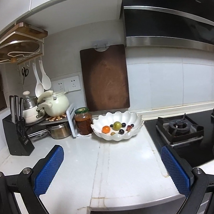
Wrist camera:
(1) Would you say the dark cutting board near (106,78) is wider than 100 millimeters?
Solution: Yes.
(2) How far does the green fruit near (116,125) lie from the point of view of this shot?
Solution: The green fruit near (116,125) appears at a camera distance of 649 millimeters.
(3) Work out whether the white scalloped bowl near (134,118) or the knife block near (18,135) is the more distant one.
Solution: Looking at the white scalloped bowl near (134,118) and the knife block near (18,135), the one further back is the white scalloped bowl.
